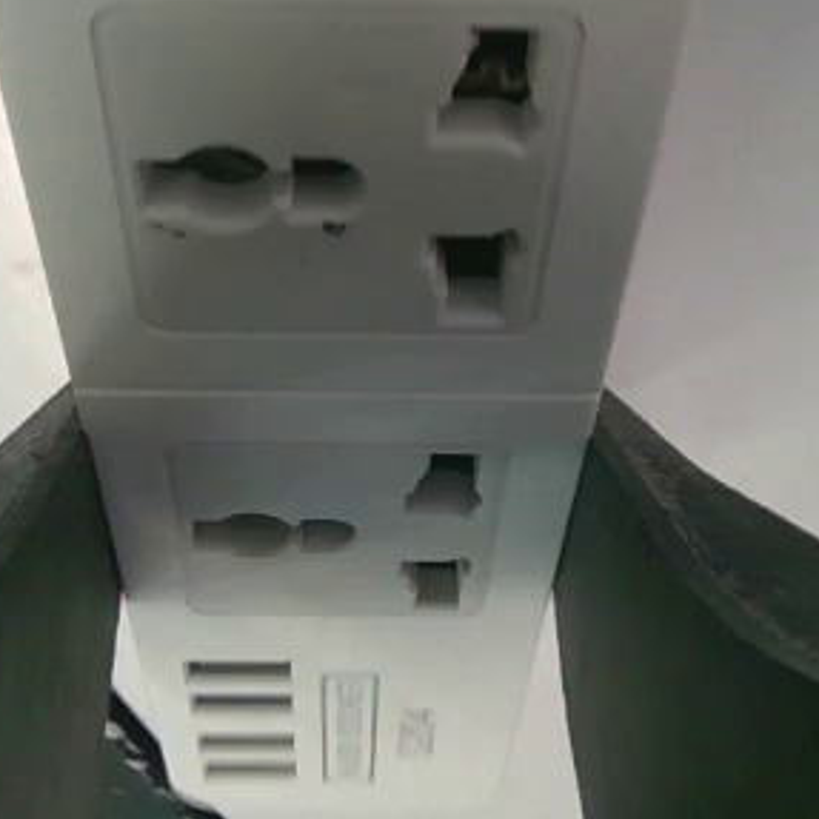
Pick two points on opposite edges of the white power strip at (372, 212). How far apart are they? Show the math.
Real size ≈ 4.7 cm
Edges: (32, 210), (637, 215)
Apparent size = √((637 − 32)² + (215 − 210)²) = 605 px
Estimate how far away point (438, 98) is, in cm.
8.8
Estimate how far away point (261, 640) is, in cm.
14.0
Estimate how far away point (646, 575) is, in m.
0.098
